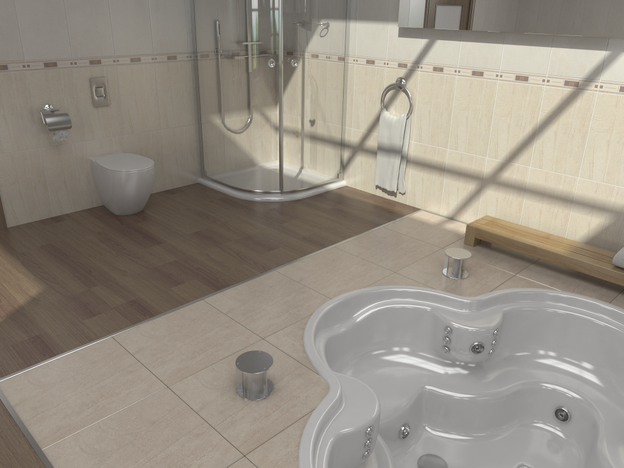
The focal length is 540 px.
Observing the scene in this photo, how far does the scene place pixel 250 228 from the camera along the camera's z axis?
3729 mm

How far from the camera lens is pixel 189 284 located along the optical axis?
2.98 metres

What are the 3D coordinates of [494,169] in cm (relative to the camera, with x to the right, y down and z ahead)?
(123, -44, 363)

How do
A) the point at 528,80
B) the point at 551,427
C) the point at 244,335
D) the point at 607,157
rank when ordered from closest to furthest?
the point at 244,335
the point at 551,427
the point at 607,157
the point at 528,80

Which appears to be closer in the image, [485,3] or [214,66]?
[485,3]

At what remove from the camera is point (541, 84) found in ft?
10.7

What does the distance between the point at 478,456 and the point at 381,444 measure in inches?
23.9

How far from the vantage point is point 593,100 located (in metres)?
3.08

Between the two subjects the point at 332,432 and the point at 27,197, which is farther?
the point at 27,197

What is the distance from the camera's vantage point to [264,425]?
6.54 feet

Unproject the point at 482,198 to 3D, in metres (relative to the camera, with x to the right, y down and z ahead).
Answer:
(1.18, -0.25, 3.76)

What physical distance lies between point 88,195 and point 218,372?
231cm

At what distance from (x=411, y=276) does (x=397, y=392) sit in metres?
0.67

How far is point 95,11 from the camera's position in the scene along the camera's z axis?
3.66 metres

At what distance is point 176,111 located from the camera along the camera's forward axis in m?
4.32

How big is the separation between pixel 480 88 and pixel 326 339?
202cm

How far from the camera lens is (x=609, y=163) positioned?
3114 millimetres

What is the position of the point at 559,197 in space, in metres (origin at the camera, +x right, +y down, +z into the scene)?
(1.54, -0.23, 3.37)

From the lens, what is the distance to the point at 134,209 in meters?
3.90

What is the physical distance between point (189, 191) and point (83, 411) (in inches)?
103

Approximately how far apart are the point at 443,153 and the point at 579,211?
3.30ft

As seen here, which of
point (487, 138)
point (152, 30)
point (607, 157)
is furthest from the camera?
point (152, 30)

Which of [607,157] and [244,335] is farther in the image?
[607,157]
